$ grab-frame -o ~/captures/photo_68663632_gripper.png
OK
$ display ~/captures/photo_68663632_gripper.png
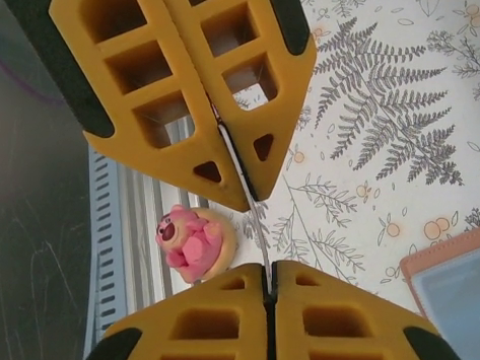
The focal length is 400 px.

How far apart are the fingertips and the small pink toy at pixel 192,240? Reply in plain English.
Straight-line range from the fingertips to the small pink toy at pixel 192,240: 0.216 m.
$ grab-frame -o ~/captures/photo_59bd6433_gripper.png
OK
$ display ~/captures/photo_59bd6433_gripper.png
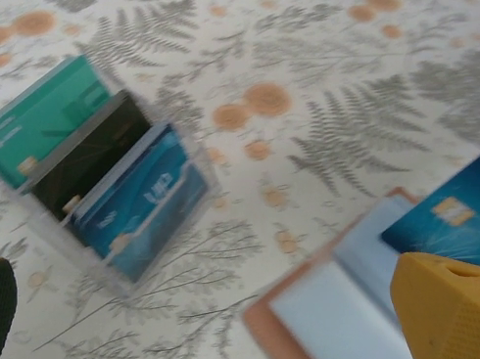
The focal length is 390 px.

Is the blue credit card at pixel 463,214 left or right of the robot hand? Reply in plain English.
Horizontally, the blue credit card at pixel 463,214 is offset from the gripper to the right.
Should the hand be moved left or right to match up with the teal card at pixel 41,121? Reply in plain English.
To line up with the teal card at pixel 41,121, the gripper must shift left.
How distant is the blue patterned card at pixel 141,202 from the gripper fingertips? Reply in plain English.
The gap between the jaw tips and the blue patterned card at pixel 141,202 is about 0.156 m.
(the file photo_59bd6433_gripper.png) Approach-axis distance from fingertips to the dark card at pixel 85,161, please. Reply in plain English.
The along-axis distance from the fingertips to the dark card at pixel 85,161 works out to 0.139 m.
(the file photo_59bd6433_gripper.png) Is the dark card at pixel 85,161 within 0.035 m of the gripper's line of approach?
no
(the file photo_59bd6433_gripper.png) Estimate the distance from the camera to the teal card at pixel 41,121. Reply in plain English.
The distance between the camera and the teal card at pixel 41,121 comes out to 0.243 m.
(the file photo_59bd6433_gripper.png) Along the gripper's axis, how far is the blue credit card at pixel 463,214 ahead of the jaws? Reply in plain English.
Along where the gripper points, the separation between its tips and the blue credit card at pixel 463,214 is 0.042 m.
